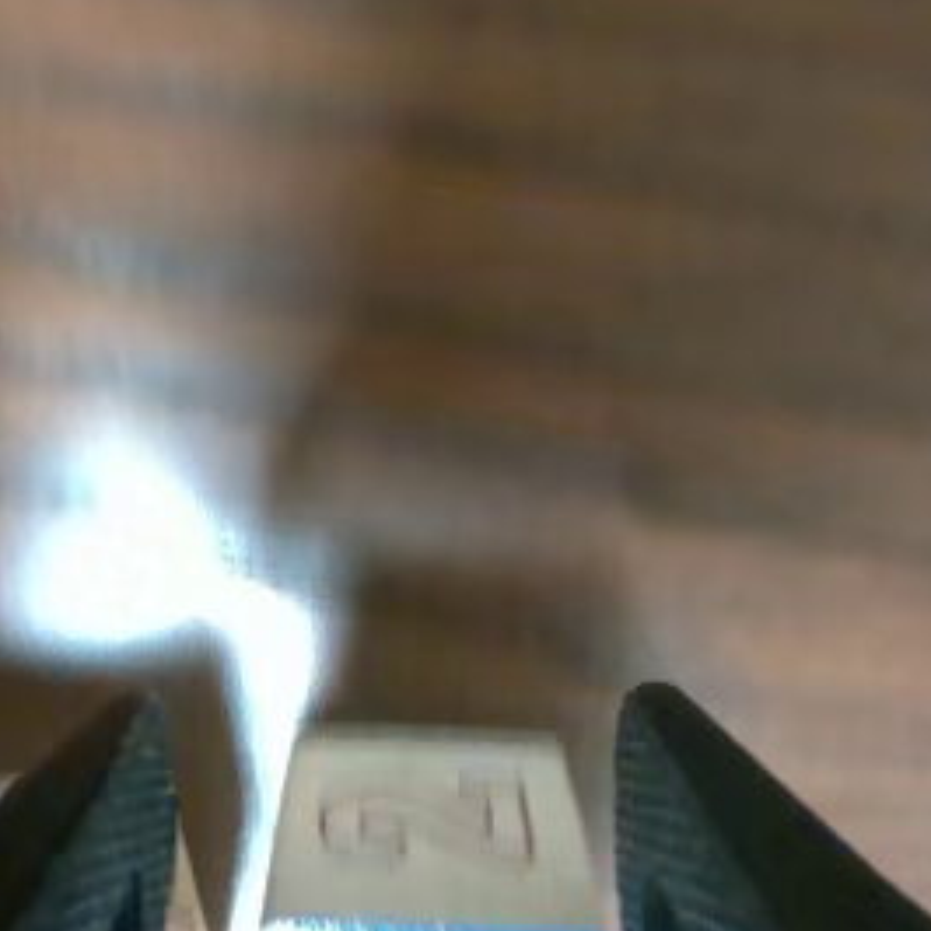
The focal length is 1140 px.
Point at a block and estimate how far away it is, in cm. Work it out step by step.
Location: (432, 894)
Edge pixels: (274, 861), (589, 861)
Apparent size = 589 - 274 = 315 px
True size ≈ 2.8 cm
Depth = focal length × true size / apparent size = 1140 × 2.8 / 315 = 10.1 cm
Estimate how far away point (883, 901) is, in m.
0.060
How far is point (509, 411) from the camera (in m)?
0.116
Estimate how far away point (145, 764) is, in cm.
8.5
